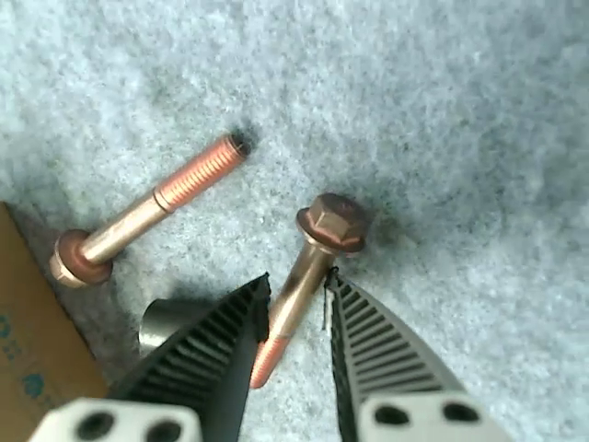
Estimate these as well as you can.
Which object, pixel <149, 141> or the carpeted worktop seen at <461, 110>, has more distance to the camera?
Pixel <149, 141>.

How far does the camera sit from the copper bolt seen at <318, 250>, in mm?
117 millimeters.

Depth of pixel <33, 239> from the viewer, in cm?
15.4 centimeters.

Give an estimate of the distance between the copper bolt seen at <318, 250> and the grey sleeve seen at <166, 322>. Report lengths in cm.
5.8 centimeters.

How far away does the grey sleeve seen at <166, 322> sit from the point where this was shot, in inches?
5.4 inches.

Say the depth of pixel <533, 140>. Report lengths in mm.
106 millimeters.

